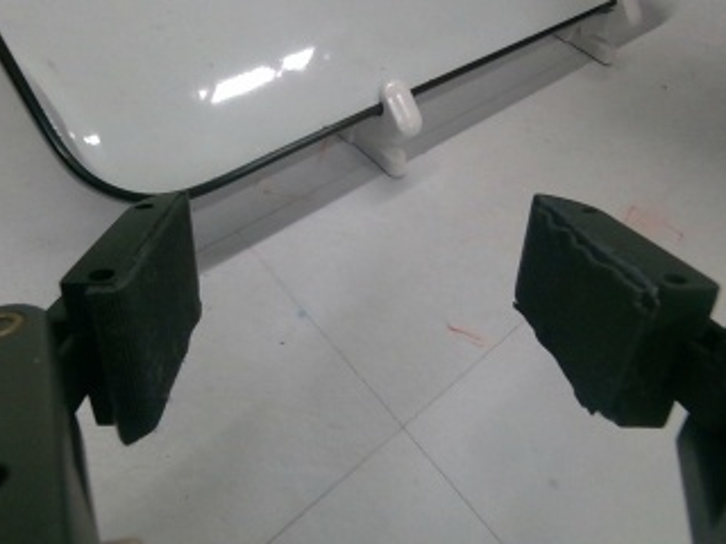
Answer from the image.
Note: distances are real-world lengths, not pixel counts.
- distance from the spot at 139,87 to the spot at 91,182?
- around 3.2 centimeters
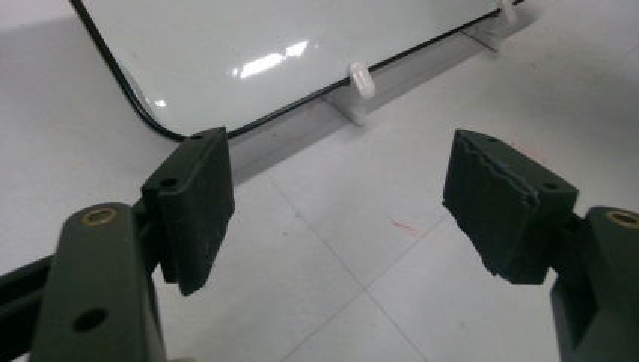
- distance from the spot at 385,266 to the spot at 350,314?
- around 3.0 centimeters
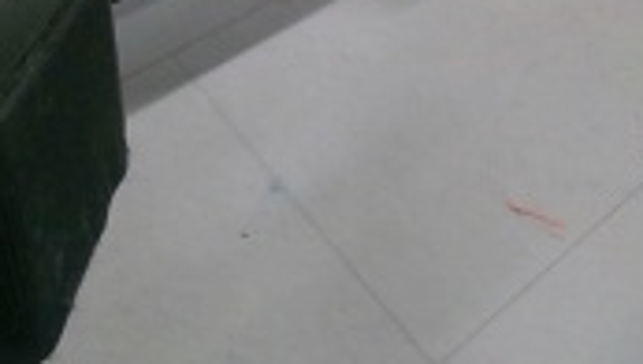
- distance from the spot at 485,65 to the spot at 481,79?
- around 0.5 centimeters
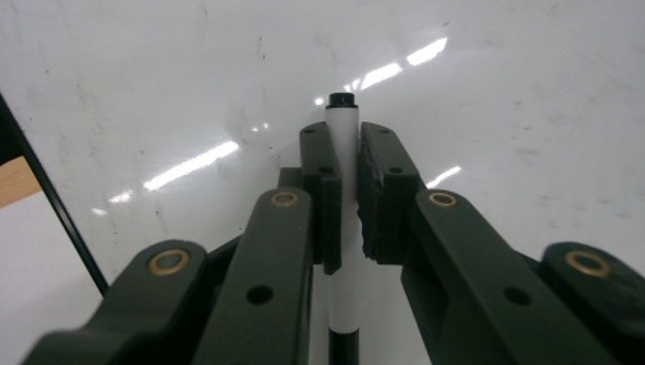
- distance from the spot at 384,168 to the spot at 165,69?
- around 7.9 centimeters
